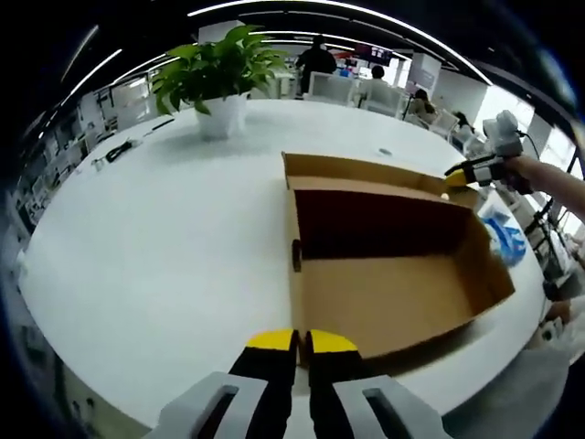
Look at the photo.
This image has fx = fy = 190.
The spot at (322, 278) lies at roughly 0.215m from the camera.
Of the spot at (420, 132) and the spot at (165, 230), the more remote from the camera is the spot at (420, 132).
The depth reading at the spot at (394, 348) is 0.166m.
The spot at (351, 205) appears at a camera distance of 0.197m.
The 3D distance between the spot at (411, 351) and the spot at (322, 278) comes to 0.141m.
